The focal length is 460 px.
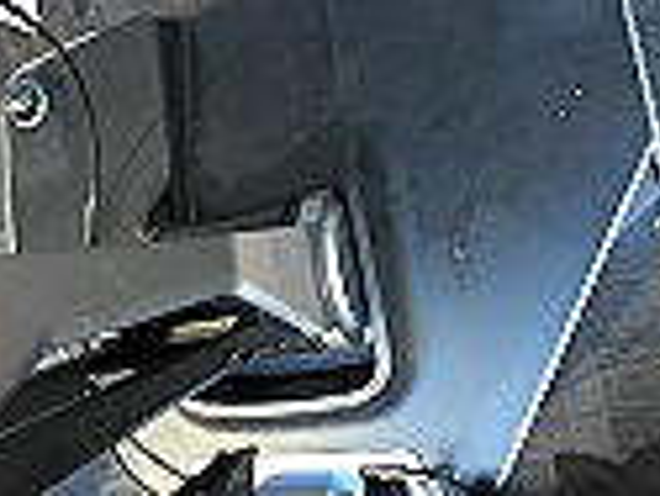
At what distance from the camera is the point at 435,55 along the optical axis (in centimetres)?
39.3

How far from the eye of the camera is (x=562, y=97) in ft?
1.187

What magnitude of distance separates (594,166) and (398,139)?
0.157 meters

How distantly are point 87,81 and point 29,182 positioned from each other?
0.133m

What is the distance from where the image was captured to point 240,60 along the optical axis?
19.14 inches

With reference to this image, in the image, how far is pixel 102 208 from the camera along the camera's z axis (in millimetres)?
496

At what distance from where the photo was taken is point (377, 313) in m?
0.407

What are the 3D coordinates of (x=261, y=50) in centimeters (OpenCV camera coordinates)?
(-7.1, -20.5, 47.9)

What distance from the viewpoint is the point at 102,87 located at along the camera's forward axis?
49.9 cm

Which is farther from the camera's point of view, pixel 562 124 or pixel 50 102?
pixel 50 102

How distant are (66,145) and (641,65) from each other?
0.551 m

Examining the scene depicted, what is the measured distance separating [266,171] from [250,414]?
23.9 cm

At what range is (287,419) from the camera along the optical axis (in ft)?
1.443

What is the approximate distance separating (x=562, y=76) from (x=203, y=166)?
1.132ft

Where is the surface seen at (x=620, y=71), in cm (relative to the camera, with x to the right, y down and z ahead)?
(22.2, -13.5, 34.8)

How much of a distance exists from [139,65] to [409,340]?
392 millimetres

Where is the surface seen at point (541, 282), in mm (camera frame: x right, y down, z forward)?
(171, 28, 370)

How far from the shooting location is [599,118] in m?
0.354

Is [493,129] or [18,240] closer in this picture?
[493,129]

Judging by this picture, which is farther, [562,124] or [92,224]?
[92,224]

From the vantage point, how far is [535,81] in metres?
0.369
